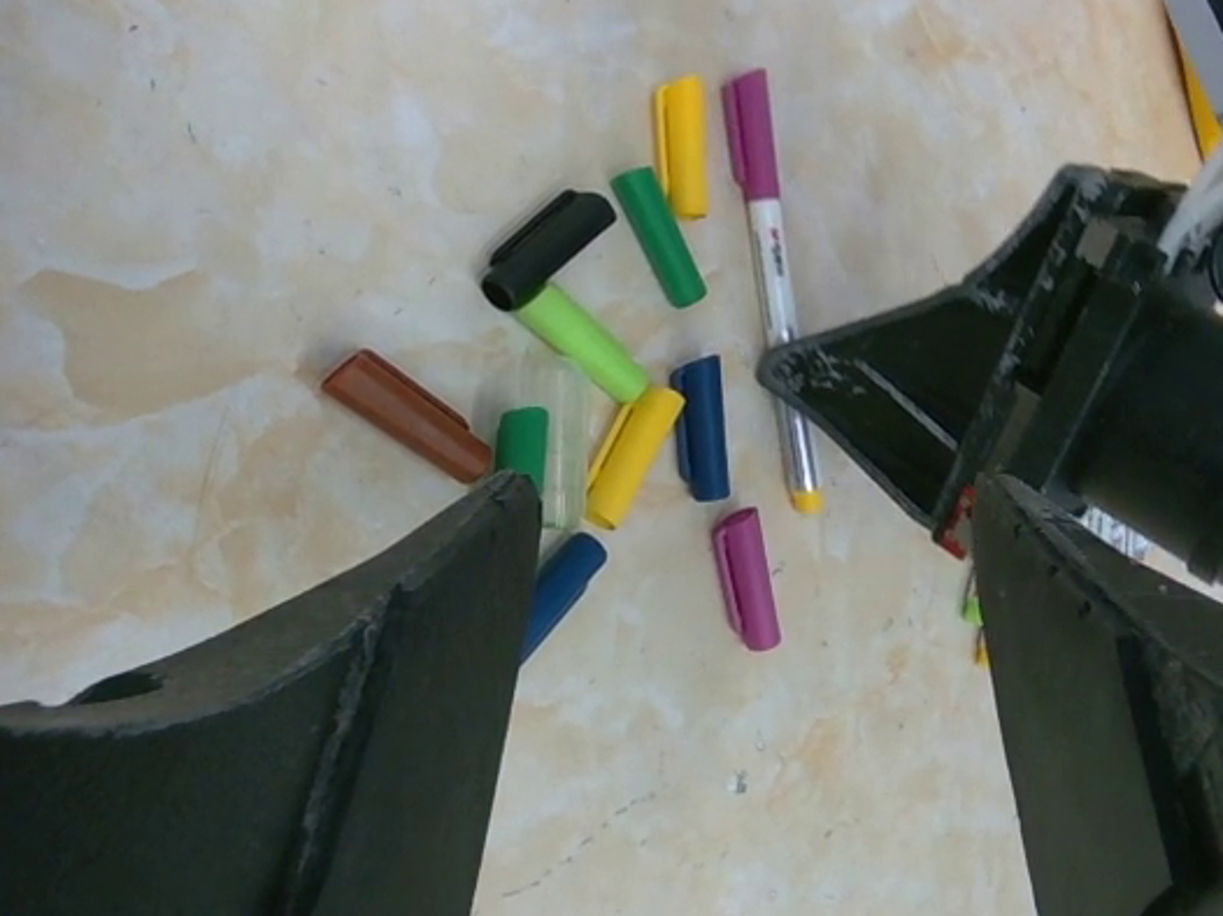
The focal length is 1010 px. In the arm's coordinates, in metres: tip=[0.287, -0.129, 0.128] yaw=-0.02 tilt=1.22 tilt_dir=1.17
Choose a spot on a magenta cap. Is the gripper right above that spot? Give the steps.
Magenta cap: at (738, 533)
Where the gripper would land: (390, 514)
Gap right in the picture ~ 0.103 m
Gap up in the picture ~ -0.002 m
Picture right, in the arm's axes = (cos(yaw), sin(yaw)) = (cos(-0.02), sin(-0.02)) = (1.000, -0.020)
Picture up, in the arm's axes = (-sin(yaw), cos(yaw)) = (0.020, 1.000)
Move = gap right * picture right + gap up * picture up = 0.103 * (1.000, -0.020) + (-0.002) * (0.020, 1.000) = (0.103, -0.004) m
Goal = tip + move = (0.287, -0.129) + (0.103, -0.004) = (0.390, -0.133) m
Distance to move = sqrt(0.103**2 + (-0.004)**2) = 0.103 m
Lined up (within 0.02 m)? 0.103 >= 0.02, so no
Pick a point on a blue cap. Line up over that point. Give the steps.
Blue cap: at (696, 377)
Where the gripper would land: (390, 514)
Gap right in the picture ~ 0.085 m
Gap up in the picture ~ 0.042 m
Picture right, in the arm's axes = (cos(yaw), sin(yaw)) = (cos(-0.02), sin(-0.02)) = (1.000, -0.020)
Picture up, in the arm's axes = (-sin(yaw), cos(yaw)) = (0.020, 1.000)
Move = gap right * picture right + gap up * picture up = 0.085 * (1.000, -0.020) + 0.042 * (0.020, 1.000) = (0.086, 0.040) m
Goal = tip + move = (0.287, -0.129) + (0.086, 0.040) = (0.373, -0.089) m
Distance to move = sqrt(0.086**2 + 0.040**2) = 0.095 m
Lined up before moving (within 0.02 m)? 0.095 >= 0.02, so no
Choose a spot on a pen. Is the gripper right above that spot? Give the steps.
Pen: at (745, 96)
Where the gripper would land: (390, 514)
Gap right in the picture ~ 0.100 m
Gap up in the picture ~ 0.133 m
Picture right, in the arm's axes = (cos(yaw), sin(yaw)) = (cos(-0.02), sin(-0.02)) = (1.000, -0.020)
Picture up, in the arm's axes = (-sin(yaw), cos(yaw)) = (0.020, 1.000)
Move = gap right * picture right + gap up * picture up = 0.100 * (1.000, -0.020) + 0.133 * (0.020, 1.000) = (0.103, 0.131) m
Goal = tip + move = (0.287, -0.129) + (0.103, 0.131) = (0.390, 0.002) m
Distance to move = sqrt(0.103**2 + 0.131**2) = 0.167 m
Lined up (within 0.02 m)? 0.167 >= 0.02, so no
